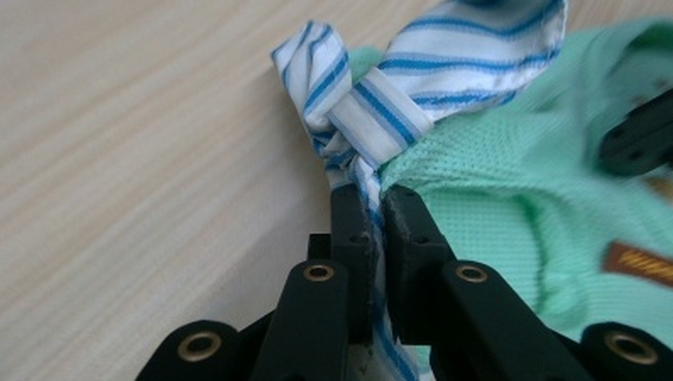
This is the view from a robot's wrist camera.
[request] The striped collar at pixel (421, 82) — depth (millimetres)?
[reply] around 112 millimetres
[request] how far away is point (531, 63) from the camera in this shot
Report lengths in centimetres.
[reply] around 11.6 centimetres
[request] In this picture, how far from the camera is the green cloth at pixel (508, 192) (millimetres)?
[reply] around 134 millimetres
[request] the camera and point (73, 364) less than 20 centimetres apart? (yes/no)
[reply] yes
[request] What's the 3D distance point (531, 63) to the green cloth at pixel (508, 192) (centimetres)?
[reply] around 4.5 centimetres
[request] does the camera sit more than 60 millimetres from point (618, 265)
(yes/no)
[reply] yes
